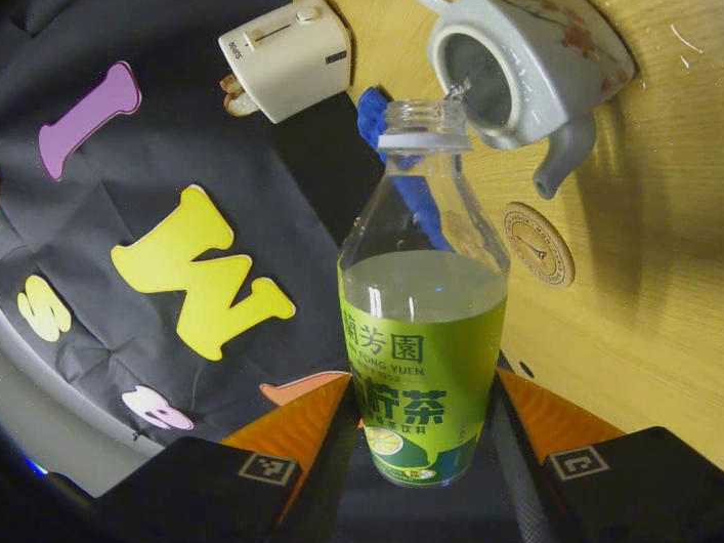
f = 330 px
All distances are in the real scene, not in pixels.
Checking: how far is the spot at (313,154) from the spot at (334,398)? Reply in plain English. It's about 55.7 cm.
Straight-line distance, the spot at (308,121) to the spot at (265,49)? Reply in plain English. Estimated: 27.1 cm.
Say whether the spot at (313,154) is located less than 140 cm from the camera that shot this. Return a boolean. True
